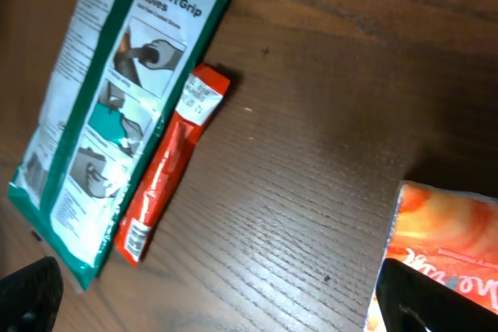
Along the horizontal axis, does the gripper sit right of the orange box at x=457, y=237? Yes or no? no
In this image, should the gripper shift left or right to widen the gap between itself and the mint-green packet at x=136, y=40? right
the move from the orange box at x=457, y=237 to the red stick packet at x=207, y=85 in camera left/right, up/down, forward/back? Roughly is fine. 10 cm to the left, 8 cm up, 8 cm forward
Seen from the camera, does the mint-green packet at x=136, y=40 have to move closer or farther to get over to the orange box at x=457, y=237? closer
